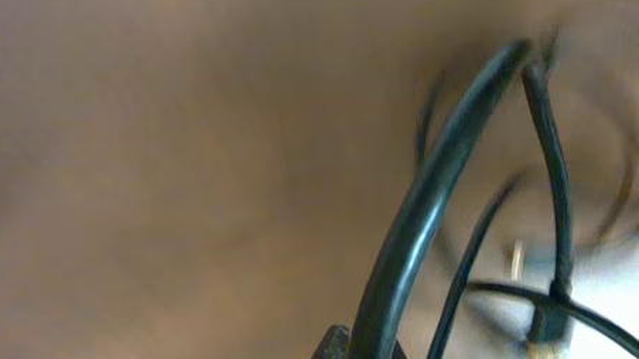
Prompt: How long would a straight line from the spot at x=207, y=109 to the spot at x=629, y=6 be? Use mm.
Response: about 341 mm

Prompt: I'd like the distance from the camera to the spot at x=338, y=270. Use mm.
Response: about 278 mm

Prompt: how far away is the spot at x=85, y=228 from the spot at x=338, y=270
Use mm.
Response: about 147 mm

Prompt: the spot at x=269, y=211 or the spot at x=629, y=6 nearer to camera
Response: the spot at x=269, y=211

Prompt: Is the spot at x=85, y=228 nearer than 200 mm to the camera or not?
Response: no

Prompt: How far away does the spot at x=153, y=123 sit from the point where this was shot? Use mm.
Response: about 295 mm

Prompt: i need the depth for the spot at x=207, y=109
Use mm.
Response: about 300 mm

